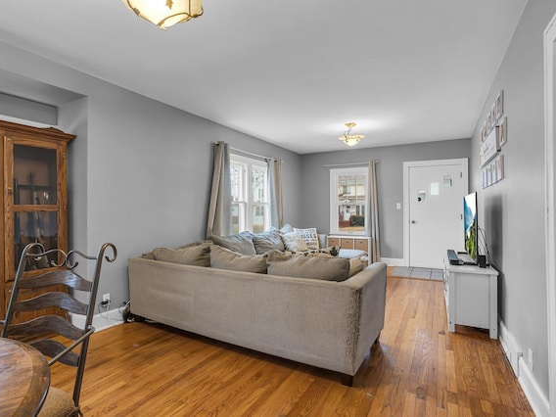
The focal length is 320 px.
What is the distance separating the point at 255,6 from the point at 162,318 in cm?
271

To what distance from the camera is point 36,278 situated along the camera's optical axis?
1388 mm

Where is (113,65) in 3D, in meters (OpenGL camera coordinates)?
(-1.45, 1.26, -2.76)

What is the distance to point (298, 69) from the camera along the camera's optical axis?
114 inches

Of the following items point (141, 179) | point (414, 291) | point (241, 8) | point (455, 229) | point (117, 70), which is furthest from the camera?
point (455, 229)

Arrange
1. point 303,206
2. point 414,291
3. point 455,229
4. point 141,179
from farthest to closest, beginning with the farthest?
point 303,206 → point 455,229 → point 414,291 → point 141,179

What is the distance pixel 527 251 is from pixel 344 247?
4.37 metres

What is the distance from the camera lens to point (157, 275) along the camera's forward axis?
3.02 m

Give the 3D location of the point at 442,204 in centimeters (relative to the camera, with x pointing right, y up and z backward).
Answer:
(305, 8, -591)

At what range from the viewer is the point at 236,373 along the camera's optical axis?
89.3 inches

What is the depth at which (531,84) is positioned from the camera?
192 centimetres

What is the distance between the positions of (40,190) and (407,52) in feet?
11.1

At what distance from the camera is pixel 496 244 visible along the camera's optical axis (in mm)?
3055

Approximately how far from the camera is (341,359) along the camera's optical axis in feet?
6.86

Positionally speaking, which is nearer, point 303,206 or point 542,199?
point 542,199

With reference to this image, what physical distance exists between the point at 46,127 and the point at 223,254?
85.6 inches

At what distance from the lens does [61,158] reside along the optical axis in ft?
9.59

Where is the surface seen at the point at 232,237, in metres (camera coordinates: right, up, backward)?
(-0.62, -0.39, -4.30)

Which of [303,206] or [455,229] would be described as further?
[303,206]

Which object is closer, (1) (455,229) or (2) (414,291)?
(2) (414,291)

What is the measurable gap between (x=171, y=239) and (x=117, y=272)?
72 centimetres

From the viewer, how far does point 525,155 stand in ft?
6.67

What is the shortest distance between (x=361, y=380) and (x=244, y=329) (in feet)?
3.03
